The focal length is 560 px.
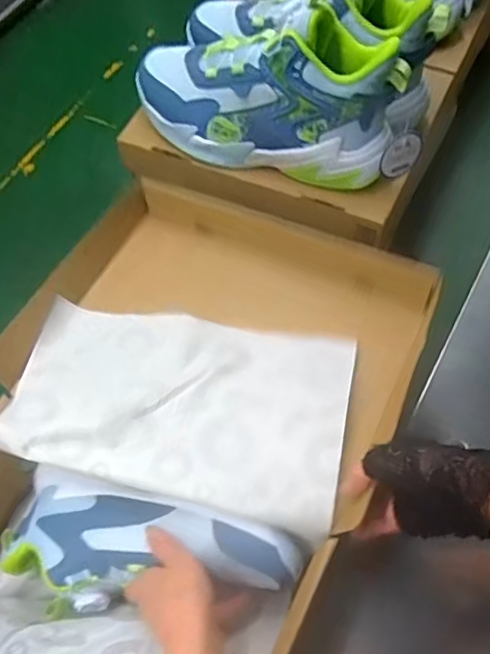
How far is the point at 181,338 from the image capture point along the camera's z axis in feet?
1.73

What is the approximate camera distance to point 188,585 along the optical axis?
0.38 metres

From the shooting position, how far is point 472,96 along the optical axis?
902 millimetres

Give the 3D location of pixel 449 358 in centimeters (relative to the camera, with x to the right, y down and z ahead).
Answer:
(24.6, 4.4, 66.2)

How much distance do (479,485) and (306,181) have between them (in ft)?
1.27

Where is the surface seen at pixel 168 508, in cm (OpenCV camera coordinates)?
(-6.4, 15.9, 46.2)

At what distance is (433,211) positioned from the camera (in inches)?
33.39

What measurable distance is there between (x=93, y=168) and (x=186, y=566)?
2.011 feet

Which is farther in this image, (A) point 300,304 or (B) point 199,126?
(B) point 199,126

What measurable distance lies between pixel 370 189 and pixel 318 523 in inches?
14.25

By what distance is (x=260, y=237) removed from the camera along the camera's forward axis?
584 millimetres

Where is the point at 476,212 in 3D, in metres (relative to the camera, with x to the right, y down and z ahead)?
(0.339, -0.152, 0.848)

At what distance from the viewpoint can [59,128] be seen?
904 millimetres

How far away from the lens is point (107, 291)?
24.42 inches

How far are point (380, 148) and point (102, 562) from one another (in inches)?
18.58

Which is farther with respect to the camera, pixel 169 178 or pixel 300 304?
pixel 169 178

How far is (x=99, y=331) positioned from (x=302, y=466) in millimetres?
232

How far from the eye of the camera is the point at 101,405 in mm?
492

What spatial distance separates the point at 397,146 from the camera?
60.5cm

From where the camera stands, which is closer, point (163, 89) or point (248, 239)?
point (248, 239)

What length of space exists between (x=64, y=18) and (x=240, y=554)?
1014 millimetres
